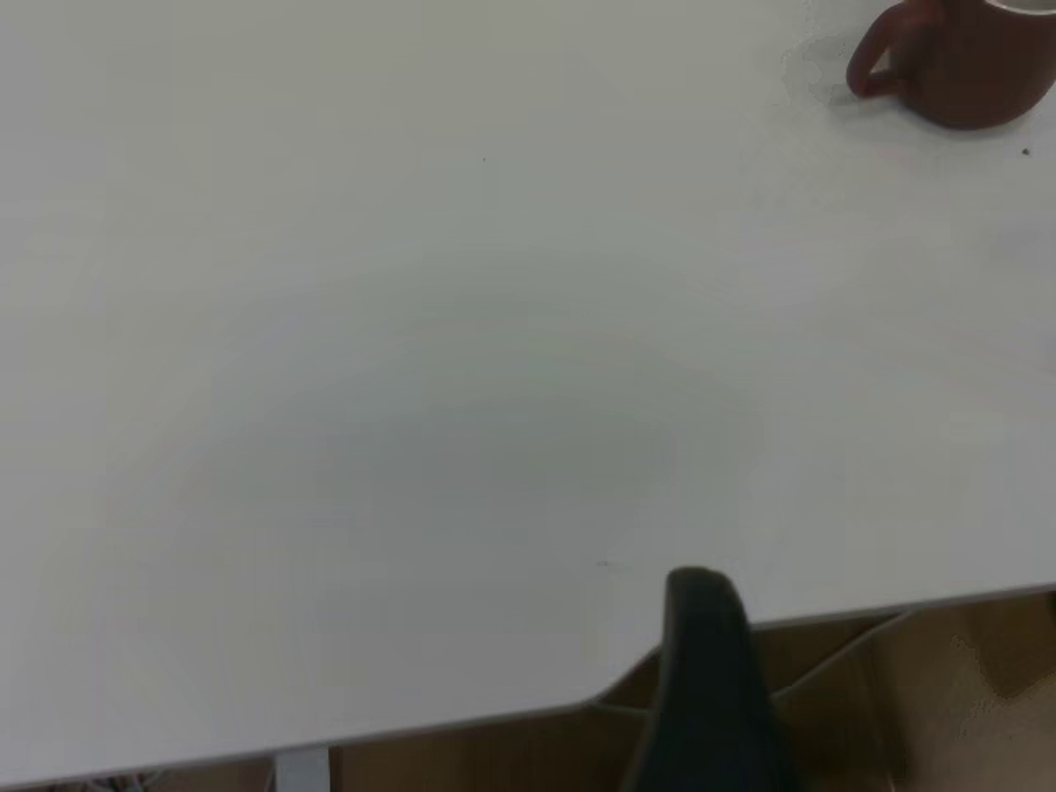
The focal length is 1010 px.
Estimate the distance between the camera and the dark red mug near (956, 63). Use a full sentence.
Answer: Seen from the camera, the dark red mug near (956, 63) lies at a depth of 542mm.
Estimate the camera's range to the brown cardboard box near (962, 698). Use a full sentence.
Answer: Looking through the camera, the brown cardboard box near (962, 698) is about 1091mm away.
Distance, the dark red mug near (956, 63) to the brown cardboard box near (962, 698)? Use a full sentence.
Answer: Measured in 3D, the distance from the dark red mug near (956, 63) to the brown cardboard box near (962, 698) is 774mm.
